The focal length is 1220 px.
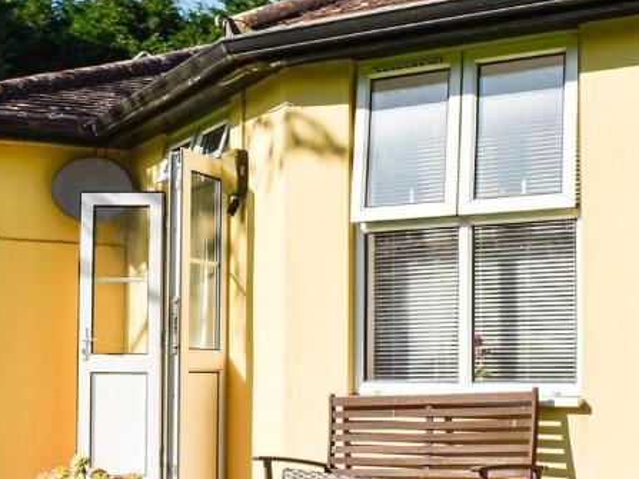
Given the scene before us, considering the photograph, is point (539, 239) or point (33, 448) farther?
point (33, 448)

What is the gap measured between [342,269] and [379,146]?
759mm

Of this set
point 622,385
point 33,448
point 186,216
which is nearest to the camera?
point 622,385

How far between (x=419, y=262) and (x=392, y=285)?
0.22m

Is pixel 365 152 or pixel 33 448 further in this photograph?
pixel 33 448

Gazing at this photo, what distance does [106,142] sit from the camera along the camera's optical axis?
10.0 m

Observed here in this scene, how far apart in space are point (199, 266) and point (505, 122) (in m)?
2.62

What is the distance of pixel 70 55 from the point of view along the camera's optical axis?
2661 centimetres

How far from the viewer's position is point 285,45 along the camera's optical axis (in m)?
7.05

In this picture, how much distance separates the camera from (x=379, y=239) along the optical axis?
7.21 m

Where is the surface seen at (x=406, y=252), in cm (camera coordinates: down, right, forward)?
(7, 51, 711)

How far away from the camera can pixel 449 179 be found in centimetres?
691

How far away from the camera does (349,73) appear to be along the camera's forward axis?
7.24 meters

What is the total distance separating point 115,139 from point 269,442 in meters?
3.58

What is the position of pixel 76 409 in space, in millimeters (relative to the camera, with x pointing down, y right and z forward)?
(1355, -1936, 9702)

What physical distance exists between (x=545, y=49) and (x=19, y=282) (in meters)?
4.86

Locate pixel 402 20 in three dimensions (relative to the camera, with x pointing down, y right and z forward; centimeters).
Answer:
(-121, 46, 673)

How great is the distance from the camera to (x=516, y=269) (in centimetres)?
676

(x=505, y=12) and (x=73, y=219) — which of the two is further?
(x=73, y=219)

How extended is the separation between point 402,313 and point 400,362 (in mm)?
281

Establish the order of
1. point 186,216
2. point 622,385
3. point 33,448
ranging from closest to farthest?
point 622,385
point 186,216
point 33,448

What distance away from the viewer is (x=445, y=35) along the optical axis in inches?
267

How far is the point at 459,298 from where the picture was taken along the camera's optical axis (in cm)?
687
